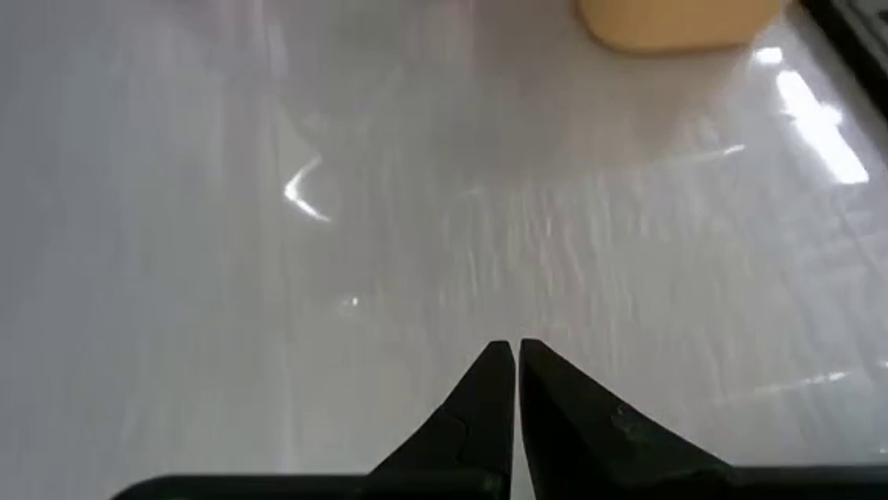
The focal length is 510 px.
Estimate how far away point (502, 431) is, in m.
0.07
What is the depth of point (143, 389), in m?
0.21
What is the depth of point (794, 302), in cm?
24.3
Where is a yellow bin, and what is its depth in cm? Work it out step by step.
Position in the image: (640, 25)
Opposite edges: (588, 25), (766, 25)
Size in the image = 766 - 588 = 178 px
Real size ≈ 10.5 cm
Depth = focal length × real size / size in the image = 510 × 10.5 / 178 = 30.1 cm
